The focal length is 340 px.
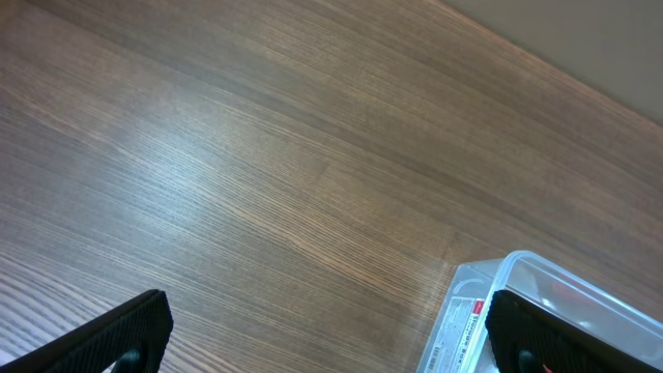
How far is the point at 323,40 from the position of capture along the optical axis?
1.338 ft

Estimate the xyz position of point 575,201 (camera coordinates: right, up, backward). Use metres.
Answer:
(0.306, -0.017, -0.417)

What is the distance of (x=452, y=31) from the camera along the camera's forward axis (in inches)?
17.45

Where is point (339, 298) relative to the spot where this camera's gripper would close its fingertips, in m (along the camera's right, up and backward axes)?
(0.009, -0.080, -0.249)

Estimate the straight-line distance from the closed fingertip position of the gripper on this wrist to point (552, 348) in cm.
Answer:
5.4

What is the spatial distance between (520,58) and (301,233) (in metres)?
0.378

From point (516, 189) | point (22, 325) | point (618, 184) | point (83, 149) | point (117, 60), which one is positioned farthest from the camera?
point (618, 184)

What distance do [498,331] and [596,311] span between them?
1.154 ft

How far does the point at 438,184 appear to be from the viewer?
0.391 metres

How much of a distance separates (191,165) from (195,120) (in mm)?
50

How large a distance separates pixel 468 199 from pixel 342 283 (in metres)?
0.178

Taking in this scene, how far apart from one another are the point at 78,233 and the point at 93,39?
210mm

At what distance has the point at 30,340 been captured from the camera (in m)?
0.292

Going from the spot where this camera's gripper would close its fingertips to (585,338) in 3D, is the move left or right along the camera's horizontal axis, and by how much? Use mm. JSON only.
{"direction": "right", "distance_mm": 51}

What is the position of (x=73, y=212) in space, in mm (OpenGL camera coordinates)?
(-249, -24, -320)

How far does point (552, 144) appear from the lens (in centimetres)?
43.0

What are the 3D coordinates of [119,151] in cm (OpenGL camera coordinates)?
(-21.6, 3.7, -34.0)

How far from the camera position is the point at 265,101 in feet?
1.240

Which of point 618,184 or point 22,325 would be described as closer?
point 22,325

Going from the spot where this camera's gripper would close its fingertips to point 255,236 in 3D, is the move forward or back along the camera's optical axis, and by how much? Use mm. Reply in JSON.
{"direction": "forward", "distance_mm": 249}

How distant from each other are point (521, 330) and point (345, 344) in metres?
0.285

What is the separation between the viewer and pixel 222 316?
323mm

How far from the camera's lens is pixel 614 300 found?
0.285 metres

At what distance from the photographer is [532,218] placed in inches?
15.82

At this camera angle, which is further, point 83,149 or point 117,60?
point 117,60

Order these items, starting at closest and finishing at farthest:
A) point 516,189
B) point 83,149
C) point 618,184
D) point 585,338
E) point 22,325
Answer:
point 585,338, point 22,325, point 83,149, point 516,189, point 618,184
